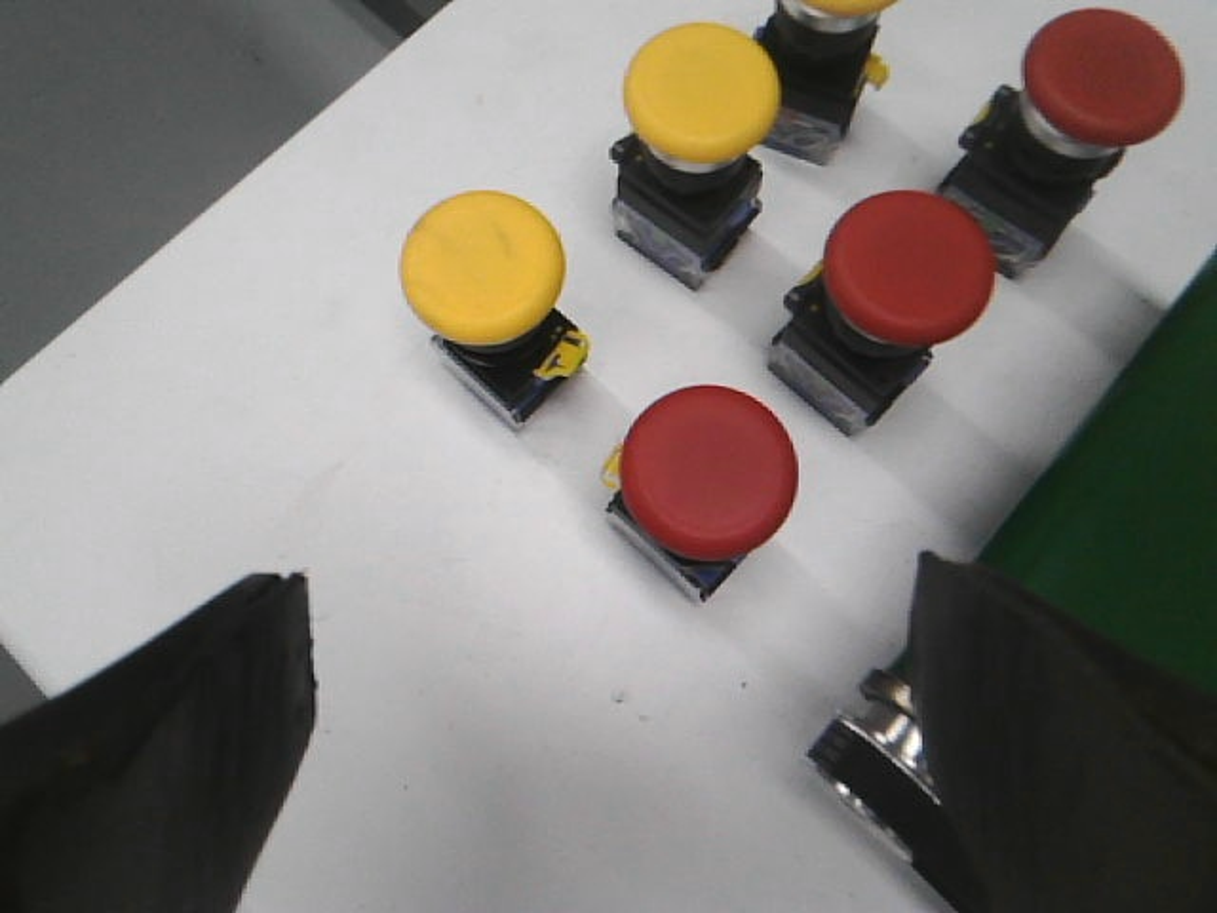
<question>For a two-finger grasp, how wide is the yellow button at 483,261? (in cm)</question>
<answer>3.7 cm</answer>
